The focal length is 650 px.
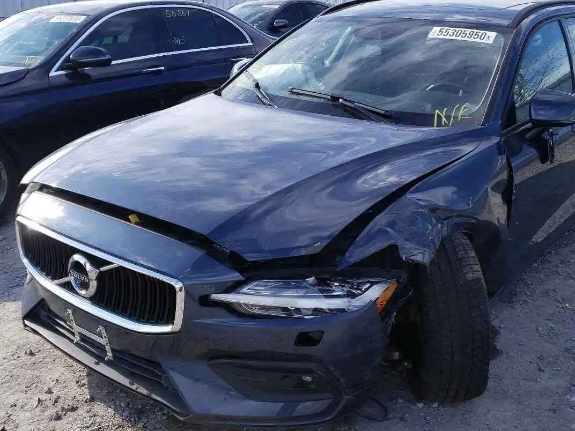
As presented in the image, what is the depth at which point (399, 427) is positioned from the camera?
273 centimetres

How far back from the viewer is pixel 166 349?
2284 mm

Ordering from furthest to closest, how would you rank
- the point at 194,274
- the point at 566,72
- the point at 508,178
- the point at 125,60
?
1. the point at 125,60
2. the point at 566,72
3. the point at 508,178
4. the point at 194,274

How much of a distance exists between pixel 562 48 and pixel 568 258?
1462mm

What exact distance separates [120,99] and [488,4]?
3246 mm

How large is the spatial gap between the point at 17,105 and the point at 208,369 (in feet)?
12.1

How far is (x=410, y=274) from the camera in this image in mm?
2406

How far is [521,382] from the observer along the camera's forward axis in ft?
10.1

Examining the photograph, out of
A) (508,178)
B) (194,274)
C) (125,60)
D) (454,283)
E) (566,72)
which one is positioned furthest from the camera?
(125,60)

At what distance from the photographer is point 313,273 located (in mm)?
2248

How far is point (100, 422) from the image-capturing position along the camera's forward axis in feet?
9.08

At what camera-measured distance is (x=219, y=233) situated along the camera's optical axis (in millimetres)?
2245

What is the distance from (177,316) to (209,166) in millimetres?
720

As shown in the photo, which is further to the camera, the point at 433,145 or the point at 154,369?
the point at 433,145

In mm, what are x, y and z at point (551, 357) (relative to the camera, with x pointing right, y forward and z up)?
(1349, 3286, -725)

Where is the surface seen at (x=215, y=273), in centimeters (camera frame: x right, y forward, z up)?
(-24, 220, -19)

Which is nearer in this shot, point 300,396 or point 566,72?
point 300,396

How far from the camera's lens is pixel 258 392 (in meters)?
2.27

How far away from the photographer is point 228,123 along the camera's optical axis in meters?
3.24

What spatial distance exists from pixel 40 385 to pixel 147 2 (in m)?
4.22

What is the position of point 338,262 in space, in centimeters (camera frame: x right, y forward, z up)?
(18, 225, -16)

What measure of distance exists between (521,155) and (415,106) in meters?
0.58
